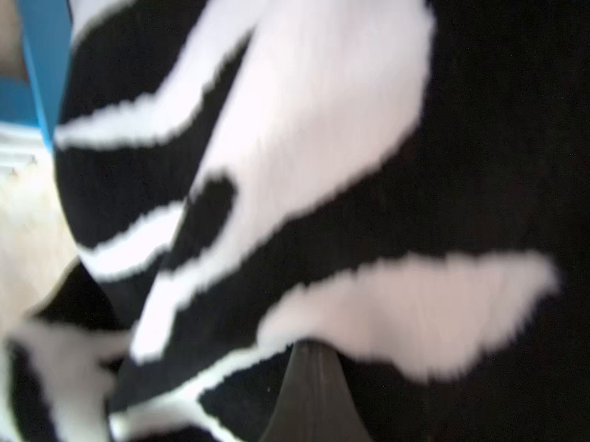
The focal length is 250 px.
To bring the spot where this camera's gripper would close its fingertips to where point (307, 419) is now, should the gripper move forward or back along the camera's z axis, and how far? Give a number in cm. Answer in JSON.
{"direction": "back", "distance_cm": 3.5}

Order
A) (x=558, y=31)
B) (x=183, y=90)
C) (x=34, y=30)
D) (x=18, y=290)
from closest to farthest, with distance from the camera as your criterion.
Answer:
(x=558, y=31) → (x=183, y=90) → (x=34, y=30) → (x=18, y=290)

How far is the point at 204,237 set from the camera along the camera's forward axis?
9.6cm

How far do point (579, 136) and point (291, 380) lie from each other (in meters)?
0.102

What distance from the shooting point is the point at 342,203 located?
3.24 inches

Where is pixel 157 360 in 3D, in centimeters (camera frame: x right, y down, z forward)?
(-5.7, 5.5, 10.8)

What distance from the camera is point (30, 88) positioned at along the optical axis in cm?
12.8

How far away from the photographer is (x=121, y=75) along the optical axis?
4.25 inches

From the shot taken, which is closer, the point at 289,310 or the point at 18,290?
the point at 289,310

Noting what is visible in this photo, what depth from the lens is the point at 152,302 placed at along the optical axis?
10.7 cm

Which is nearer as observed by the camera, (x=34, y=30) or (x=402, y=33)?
(x=402, y=33)

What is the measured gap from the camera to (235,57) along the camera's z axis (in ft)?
0.294

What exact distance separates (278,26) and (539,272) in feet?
0.345

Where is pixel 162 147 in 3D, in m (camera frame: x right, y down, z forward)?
(-0.054, -0.028, 0.106)

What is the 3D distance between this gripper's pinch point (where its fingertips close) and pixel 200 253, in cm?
5.7

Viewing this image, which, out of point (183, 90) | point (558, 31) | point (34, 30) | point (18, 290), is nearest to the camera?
point (558, 31)

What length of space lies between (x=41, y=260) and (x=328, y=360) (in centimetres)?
22.9

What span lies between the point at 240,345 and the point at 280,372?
17mm

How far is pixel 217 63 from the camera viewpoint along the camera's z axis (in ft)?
0.305

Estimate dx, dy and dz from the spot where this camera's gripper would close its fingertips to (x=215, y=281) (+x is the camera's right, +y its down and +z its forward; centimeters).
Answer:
(-3.6, -2.9, 0.1)

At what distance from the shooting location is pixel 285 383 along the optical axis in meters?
0.071

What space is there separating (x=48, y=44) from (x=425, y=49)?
184mm

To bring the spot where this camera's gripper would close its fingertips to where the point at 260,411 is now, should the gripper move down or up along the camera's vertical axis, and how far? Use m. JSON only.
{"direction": "down", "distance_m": 0.019}

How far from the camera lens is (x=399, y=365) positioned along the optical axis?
0.078 m

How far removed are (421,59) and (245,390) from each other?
125 mm

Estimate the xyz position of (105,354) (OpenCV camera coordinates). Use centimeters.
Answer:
(-9.2, 6.0, 12.6)

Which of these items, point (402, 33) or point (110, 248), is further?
point (110, 248)
